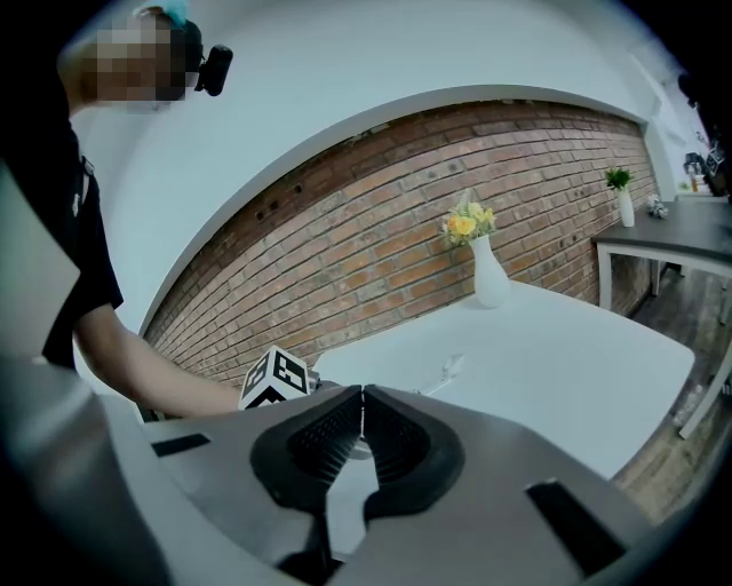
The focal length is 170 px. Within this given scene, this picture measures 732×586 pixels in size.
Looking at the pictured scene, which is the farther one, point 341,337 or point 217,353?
point 217,353

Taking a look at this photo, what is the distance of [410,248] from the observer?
55.5 centimetres

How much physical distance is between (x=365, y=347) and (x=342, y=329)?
0.125 metres

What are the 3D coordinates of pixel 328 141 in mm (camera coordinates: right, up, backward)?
(-117, 485, -428)

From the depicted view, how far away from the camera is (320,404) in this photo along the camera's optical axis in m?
0.078

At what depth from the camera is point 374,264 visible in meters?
0.582

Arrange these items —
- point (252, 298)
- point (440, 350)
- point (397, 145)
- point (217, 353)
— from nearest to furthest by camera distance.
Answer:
point (440, 350)
point (397, 145)
point (252, 298)
point (217, 353)

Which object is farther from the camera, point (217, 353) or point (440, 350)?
point (217, 353)

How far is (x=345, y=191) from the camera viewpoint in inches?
20.96

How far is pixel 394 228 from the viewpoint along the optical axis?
0.545 meters

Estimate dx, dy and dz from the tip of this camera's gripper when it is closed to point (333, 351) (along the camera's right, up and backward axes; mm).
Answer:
(-122, -165, -547)

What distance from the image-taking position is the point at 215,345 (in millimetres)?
787

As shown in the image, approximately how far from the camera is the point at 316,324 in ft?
2.177

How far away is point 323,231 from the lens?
575mm

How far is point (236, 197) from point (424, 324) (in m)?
0.777

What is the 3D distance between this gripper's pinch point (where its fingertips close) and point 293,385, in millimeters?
112

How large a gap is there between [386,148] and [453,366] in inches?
26.54

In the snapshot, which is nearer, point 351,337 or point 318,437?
point 318,437

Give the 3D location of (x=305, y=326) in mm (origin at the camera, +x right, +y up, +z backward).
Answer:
(-244, -123, -672)

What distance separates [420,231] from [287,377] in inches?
21.32

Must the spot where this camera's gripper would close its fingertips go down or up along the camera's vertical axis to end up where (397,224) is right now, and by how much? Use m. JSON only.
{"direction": "up", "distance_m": 0.289}

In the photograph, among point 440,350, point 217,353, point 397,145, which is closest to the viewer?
point 440,350

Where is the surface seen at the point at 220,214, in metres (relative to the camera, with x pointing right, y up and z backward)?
(-0.543, 0.304, -0.494)

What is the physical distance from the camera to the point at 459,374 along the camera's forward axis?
0.291 m

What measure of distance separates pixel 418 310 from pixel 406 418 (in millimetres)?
561

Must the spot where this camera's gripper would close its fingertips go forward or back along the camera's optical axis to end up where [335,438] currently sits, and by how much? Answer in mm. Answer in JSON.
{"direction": "back", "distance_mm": 33}

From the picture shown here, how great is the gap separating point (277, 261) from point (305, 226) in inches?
7.05
